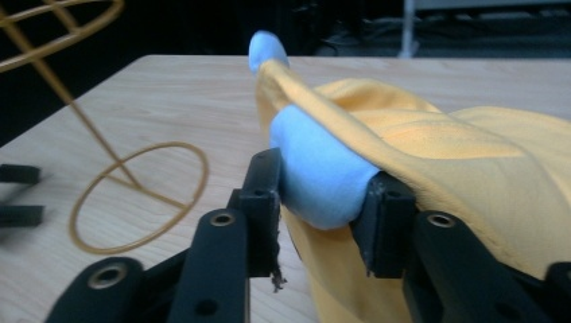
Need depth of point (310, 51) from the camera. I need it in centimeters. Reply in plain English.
The camera sees point (310, 51) at a depth of 181.6 cm.

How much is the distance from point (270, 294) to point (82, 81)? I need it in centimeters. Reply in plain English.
Going straight from point (270, 294) to point (82, 81) covers 142.6 cm.

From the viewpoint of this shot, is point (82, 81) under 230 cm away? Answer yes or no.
yes

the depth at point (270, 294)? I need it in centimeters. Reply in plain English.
Point (270, 294) appears at a camera distance of 21.7 cm.

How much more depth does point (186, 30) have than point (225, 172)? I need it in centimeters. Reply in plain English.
The distance from the camera to point (186, 30) minus the distance to point (225, 172) comes out to 102.7 cm.

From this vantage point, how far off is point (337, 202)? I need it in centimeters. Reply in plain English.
The z-distance from the camera to point (337, 202) is 8.9 cm.

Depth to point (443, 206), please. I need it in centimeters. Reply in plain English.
Point (443, 206) is at a depth of 8.6 cm.

